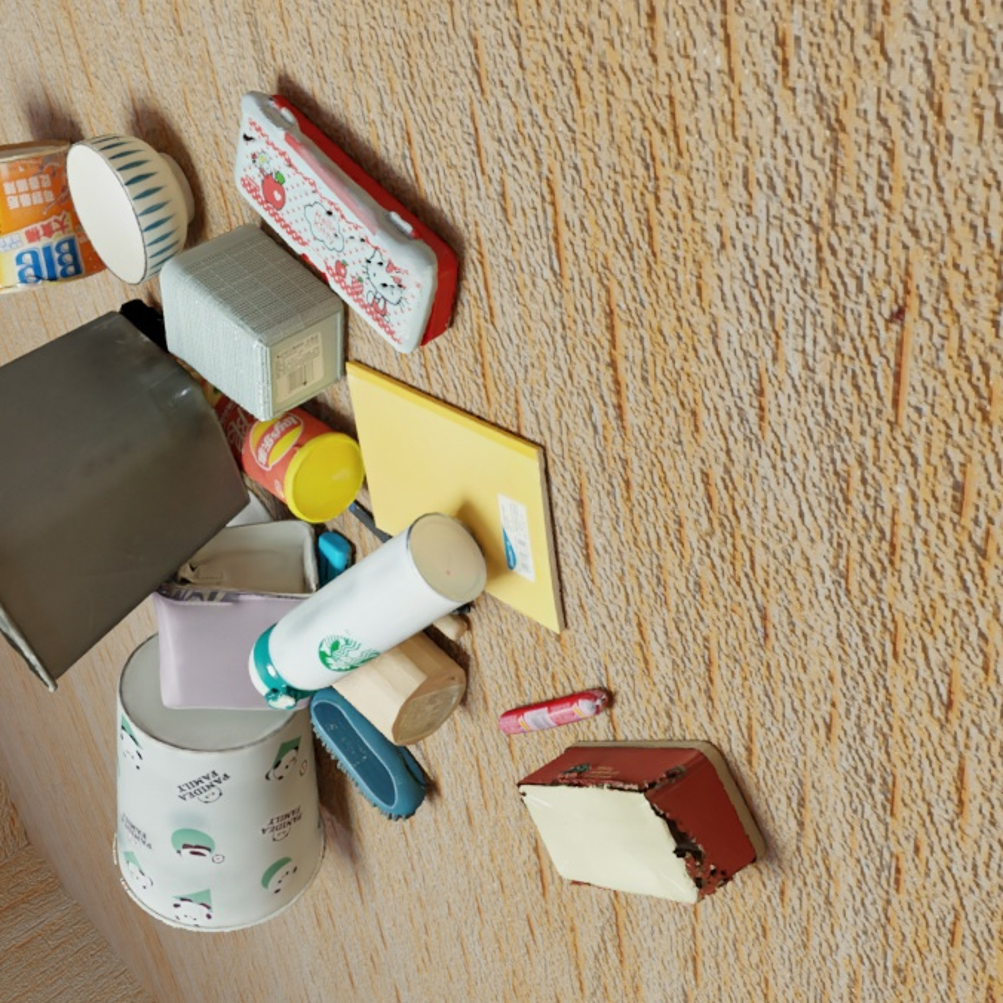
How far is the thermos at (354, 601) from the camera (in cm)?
98.5
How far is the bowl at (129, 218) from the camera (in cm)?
107.7
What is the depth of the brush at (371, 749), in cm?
123.1
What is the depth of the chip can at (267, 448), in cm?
109.3
